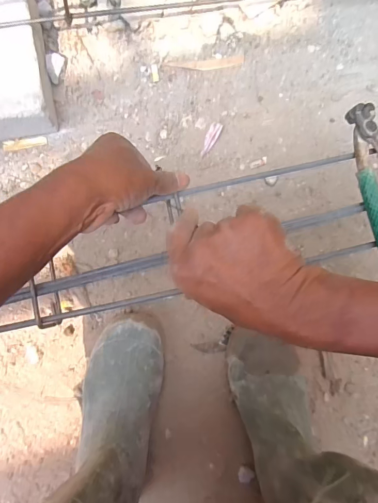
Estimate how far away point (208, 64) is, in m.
0.565
